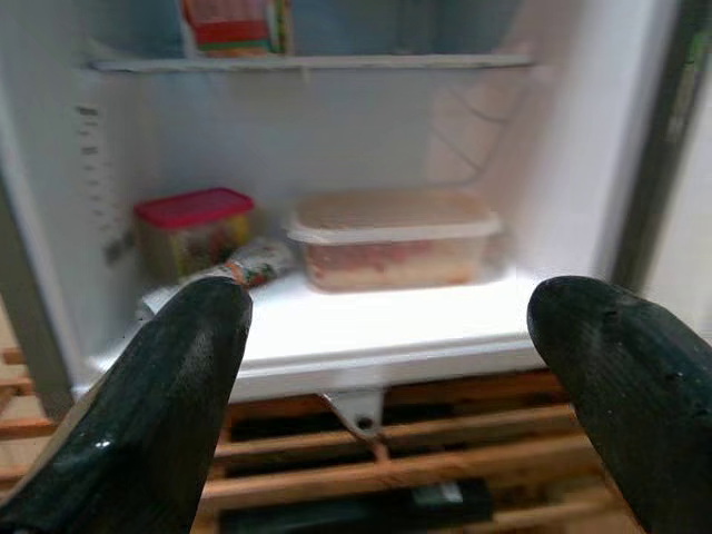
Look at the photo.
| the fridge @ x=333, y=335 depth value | 34 cm |
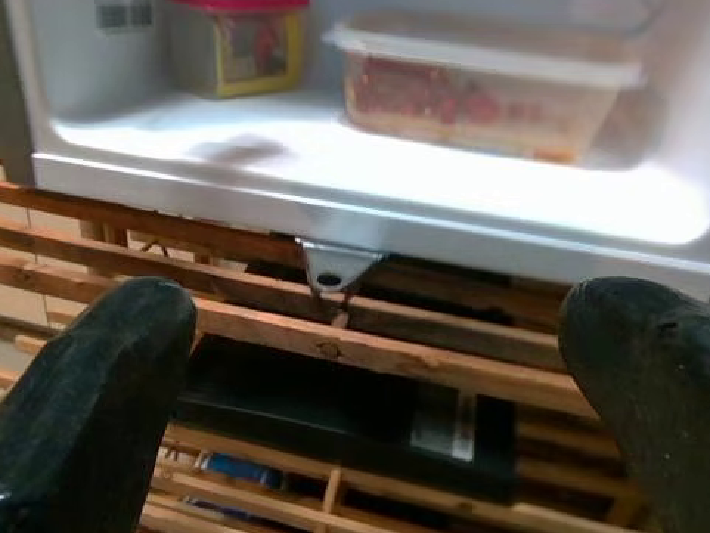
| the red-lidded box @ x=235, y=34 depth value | 40 cm |
